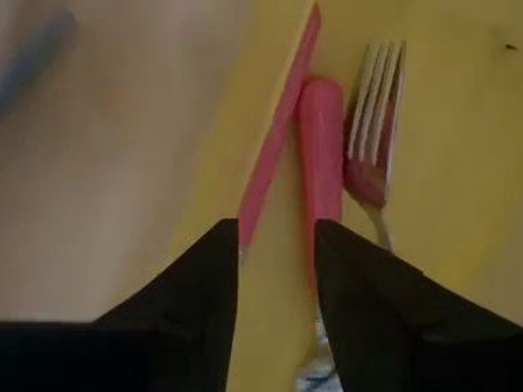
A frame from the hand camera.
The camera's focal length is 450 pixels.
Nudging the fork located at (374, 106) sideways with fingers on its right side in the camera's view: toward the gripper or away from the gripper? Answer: Toward the gripper.
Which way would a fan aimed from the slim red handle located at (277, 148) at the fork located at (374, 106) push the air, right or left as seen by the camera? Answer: Right.
